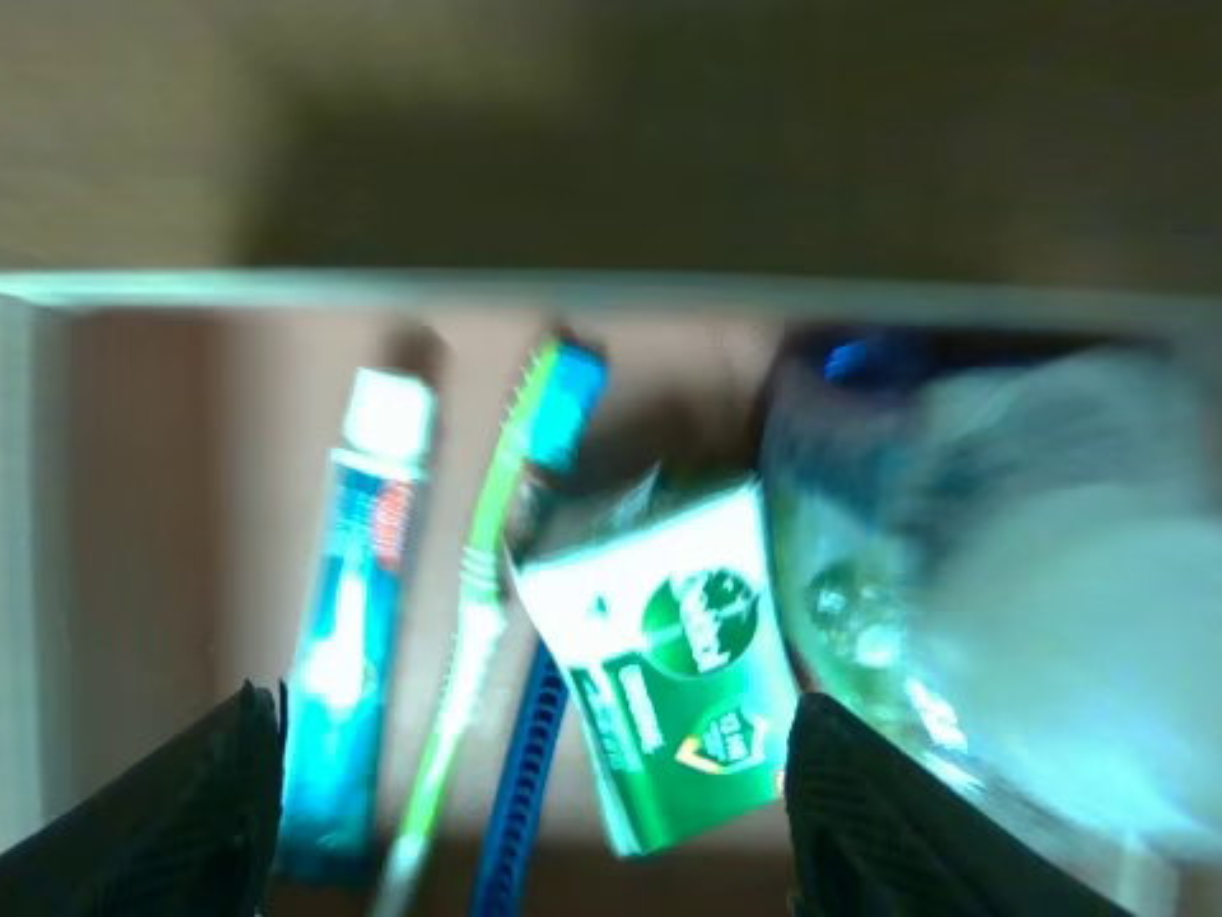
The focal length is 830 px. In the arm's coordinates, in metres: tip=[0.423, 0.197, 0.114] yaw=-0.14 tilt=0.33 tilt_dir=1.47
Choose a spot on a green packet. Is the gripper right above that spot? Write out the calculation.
Green packet: at (650, 607)
Going straight down, the gripper lands at: (539, 560)
Gap right in the image ~ 0.026 m
Gap up in the image ~ -0.011 m
Image right, in the arm's axes = (cos(yaw), sin(yaw)) = (cos(-0.14), sin(-0.14)) = (0.990, -0.140)
Image up, in the arm's axes = (-sin(yaw), cos(yaw)) = (0.140, 0.990)
Move = gap right * image right + gap up * image up = 0.026 * (0.990, -0.140) + (-0.011) * (0.140, 0.990) = (0.024, -0.015) m
Target = tip + move = (0.423, 0.197) + (0.024, -0.015) = (0.447, 0.182) m
Length of the move = sqrt(0.024**2 + (-0.015)**2) = 0.028 m
Lined up (within 0.02 m)? 0.028 >= 0.02, so no
